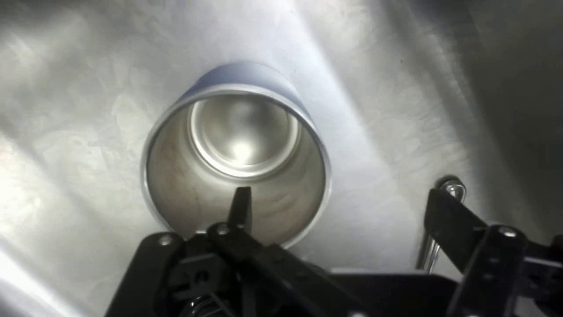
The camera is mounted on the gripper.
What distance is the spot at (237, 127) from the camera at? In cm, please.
23.9 centimeters
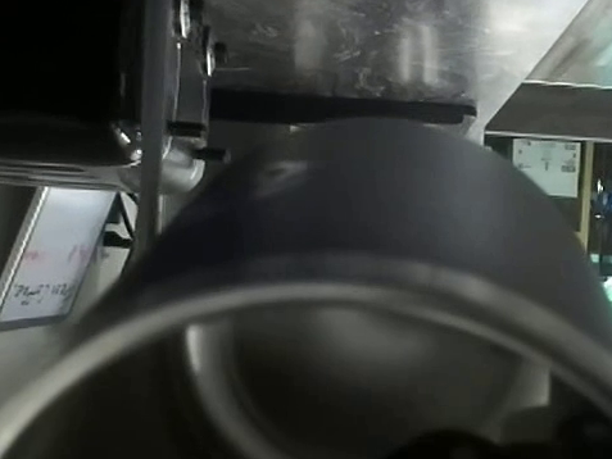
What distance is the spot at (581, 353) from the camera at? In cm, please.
10.5 centimeters
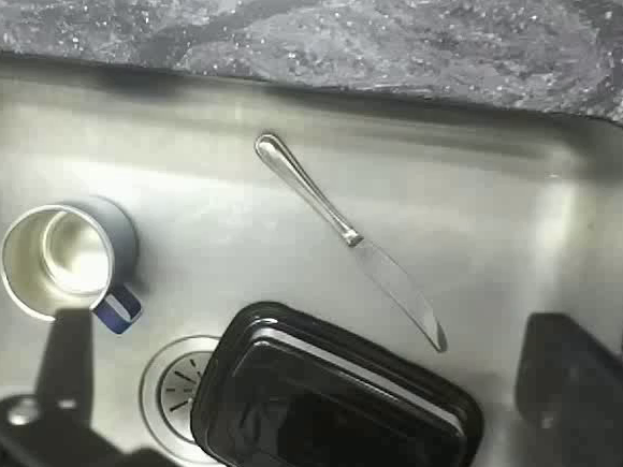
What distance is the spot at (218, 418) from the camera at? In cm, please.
65.4 centimeters
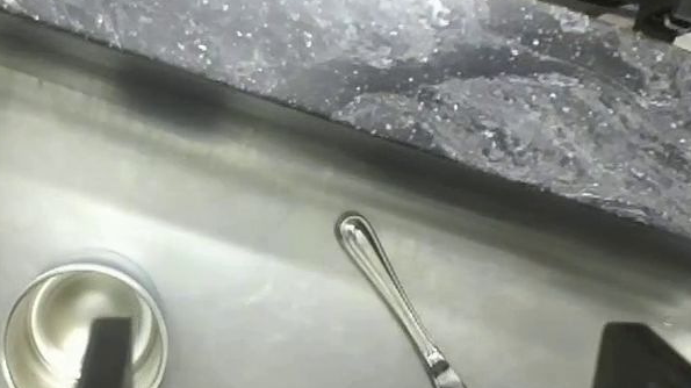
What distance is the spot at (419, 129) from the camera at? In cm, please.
41.5 centimeters
